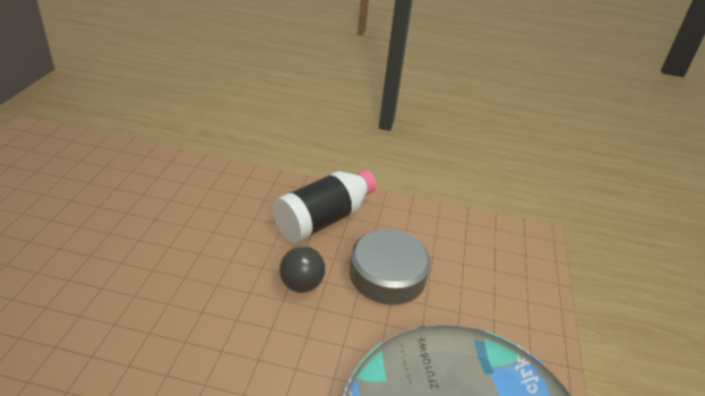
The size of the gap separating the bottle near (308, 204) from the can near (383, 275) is 0.04 m.
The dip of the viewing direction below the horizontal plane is 40 deg.
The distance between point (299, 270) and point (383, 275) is 0.08 m.
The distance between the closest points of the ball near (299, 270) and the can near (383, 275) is 0.03 m.
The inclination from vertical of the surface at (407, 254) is 90 deg.
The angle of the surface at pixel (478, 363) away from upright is 89 deg.
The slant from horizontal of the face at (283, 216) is 90 deg.
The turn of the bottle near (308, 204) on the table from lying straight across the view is 41 deg.
